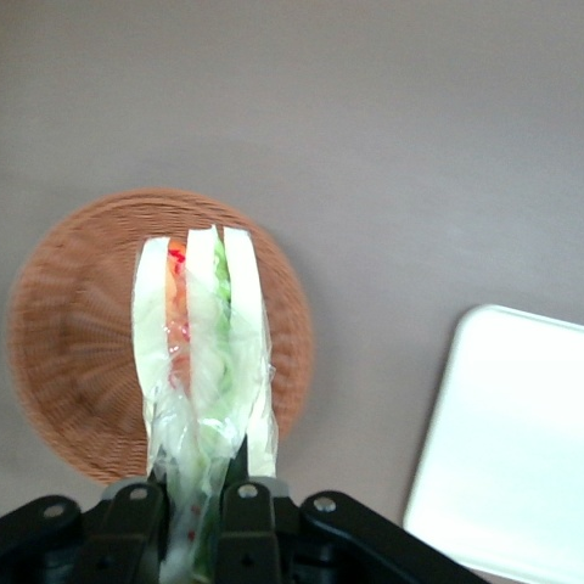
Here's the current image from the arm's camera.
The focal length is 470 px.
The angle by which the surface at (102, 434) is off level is 49°.
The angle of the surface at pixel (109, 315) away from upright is 89°.
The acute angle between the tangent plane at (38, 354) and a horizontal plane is 60°.
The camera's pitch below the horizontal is 87°.
